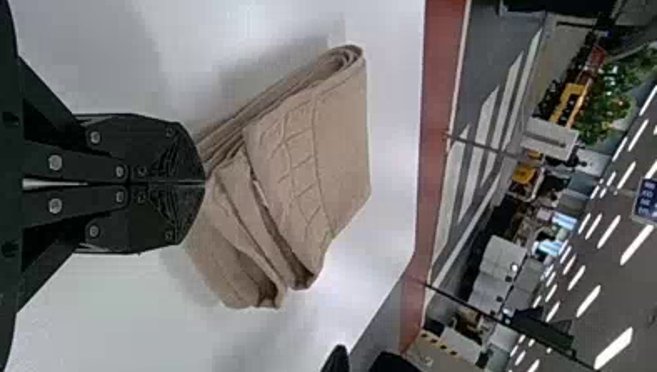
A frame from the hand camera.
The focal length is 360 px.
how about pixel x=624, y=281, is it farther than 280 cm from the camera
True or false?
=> True.
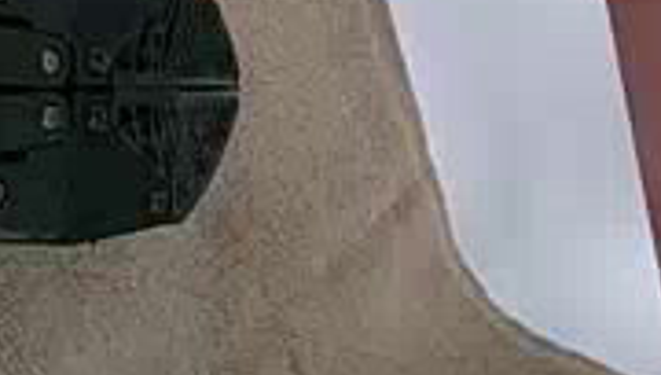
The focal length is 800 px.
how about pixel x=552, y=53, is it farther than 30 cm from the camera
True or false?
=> True.
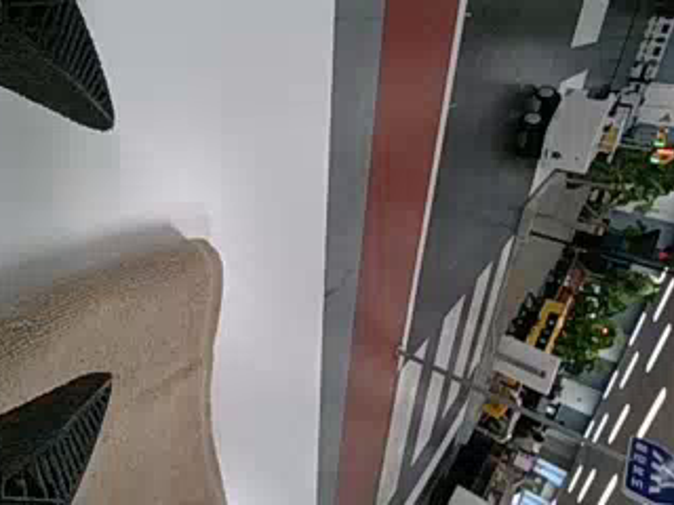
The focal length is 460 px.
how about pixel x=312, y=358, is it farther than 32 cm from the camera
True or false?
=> True.
